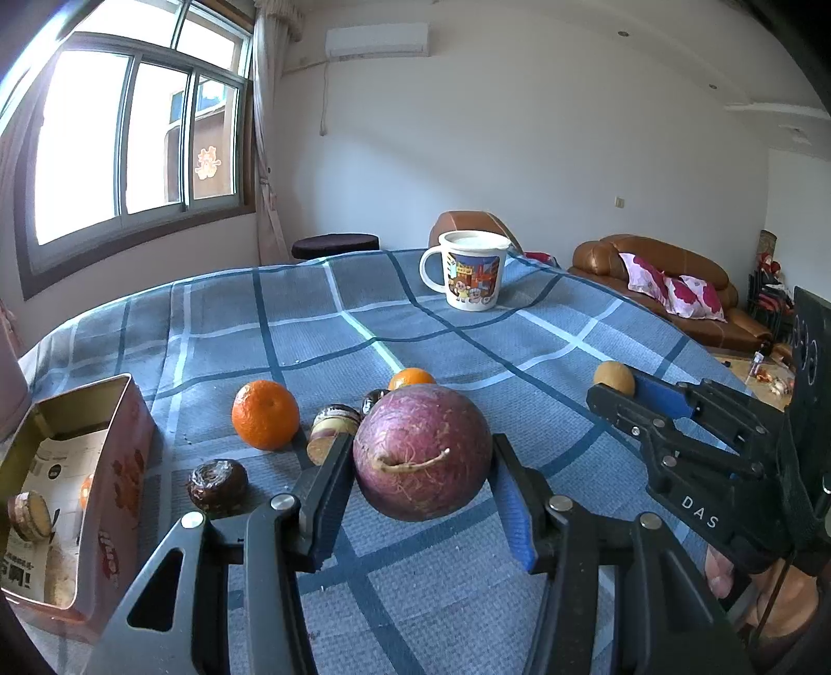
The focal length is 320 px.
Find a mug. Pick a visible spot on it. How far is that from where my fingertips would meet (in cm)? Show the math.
Where the fingertips would meet: pixel (417, 441), depth ~ 13.1 cm
Mug: pixel (471, 254), depth ~ 38.4 cm
Forward = object depth - fingertip depth = 38.4 - 13.1 = 25.3 cm
Right of the fingertips ~ 6.8 cm
Down from the fingertips ~ -16.5 cm
Distance = sqrt(forward**2 + right**2 + down**2) = sqrt(25.3**2 + 6.8**2 + (-16.5)**2) = 31.0 cm
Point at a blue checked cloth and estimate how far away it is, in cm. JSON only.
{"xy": [437, 596], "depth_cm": 11.7}
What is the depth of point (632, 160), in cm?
192.8
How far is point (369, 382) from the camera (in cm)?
26.9
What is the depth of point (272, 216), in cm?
207.4
